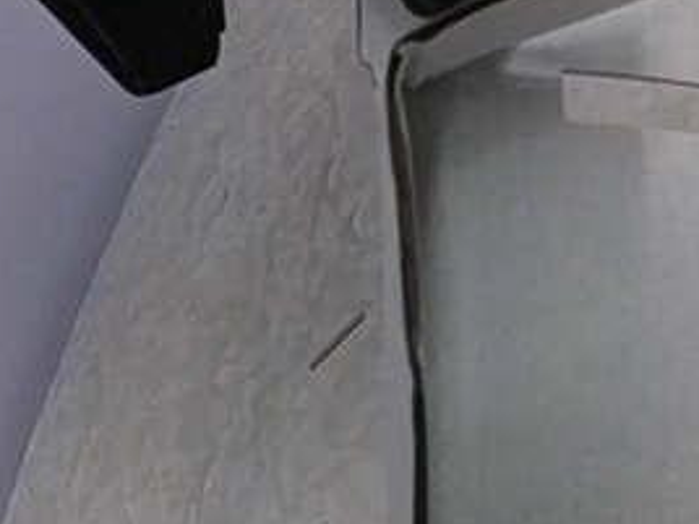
[INFO] viewer distance to point [186, 301]: 0.526 meters
[INFO] depth at point [233, 202]: 0.544 meters
[INFO] distance between point [264, 332] and point [282, 220]: 0.069 meters
[INFO] distance between point [455, 149] and point [186, 301]: 0.438 meters
[INFO] shallower of point [606, 92] and point [264, 332]: point [606, 92]
[INFO] camera-to-point [455, 149] distance: 0.103 meters
[INFO] point [655, 116] depth from viewpoint: 0.111 meters
[INFO] 3D distance between point [606, 92] and point [655, 116]: 0.008 meters
